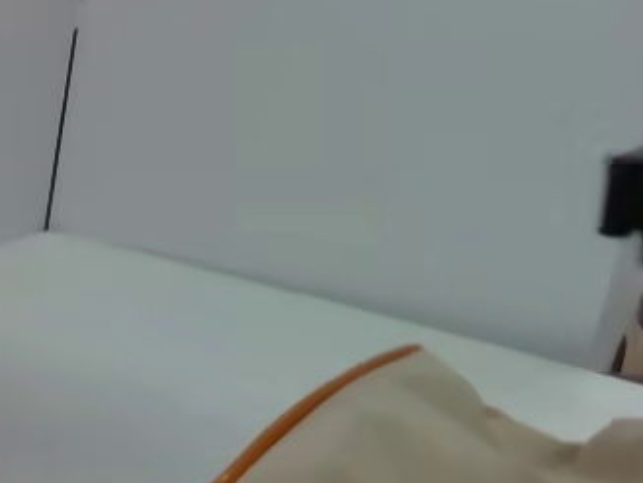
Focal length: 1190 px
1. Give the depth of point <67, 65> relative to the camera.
Point <67, 65> sits about 87.0 centimetres away.
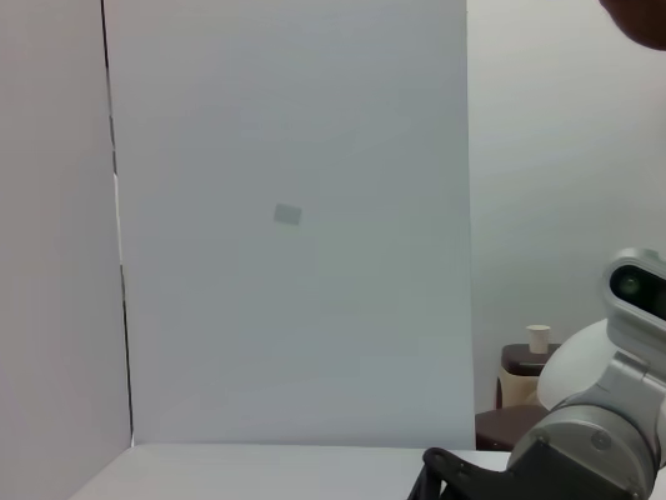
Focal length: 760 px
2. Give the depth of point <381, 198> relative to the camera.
Point <381, 198> sits about 84.2 centimetres away.
